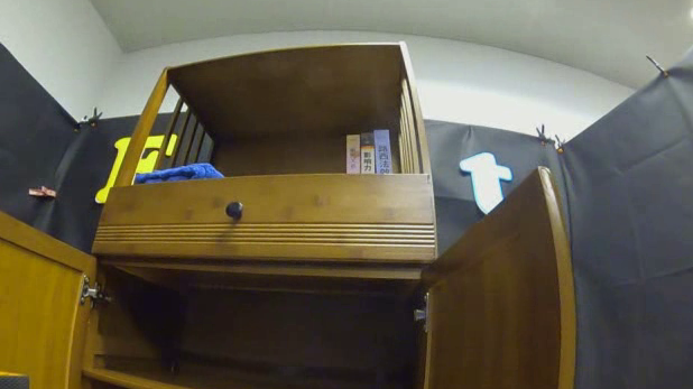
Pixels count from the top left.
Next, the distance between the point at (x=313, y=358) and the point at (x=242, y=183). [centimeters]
~41.4 centimeters
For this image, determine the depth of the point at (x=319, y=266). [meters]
~0.489 meters
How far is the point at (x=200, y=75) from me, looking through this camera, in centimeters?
~86.0 centimeters
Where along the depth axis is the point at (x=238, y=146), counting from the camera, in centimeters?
~103.7 centimeters
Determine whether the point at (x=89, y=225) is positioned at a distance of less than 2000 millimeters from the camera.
yes
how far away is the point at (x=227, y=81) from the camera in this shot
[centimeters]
~88.2 centimeters
